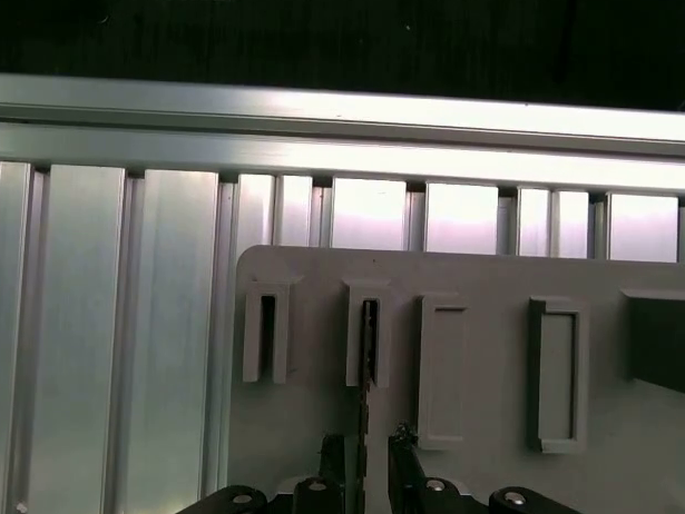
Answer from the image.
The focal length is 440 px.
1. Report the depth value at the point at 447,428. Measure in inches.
It's 6.6 inches away.
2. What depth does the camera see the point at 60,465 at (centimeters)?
It's 17.6 centimeters away.
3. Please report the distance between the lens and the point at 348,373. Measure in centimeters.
15.9 centimeters, roughly.
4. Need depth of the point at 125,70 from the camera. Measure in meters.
Roughly 0.984 meters from the viewpoint.
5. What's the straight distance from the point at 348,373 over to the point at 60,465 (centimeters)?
approx 12.7 centimeters
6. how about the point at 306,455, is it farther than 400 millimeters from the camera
No.
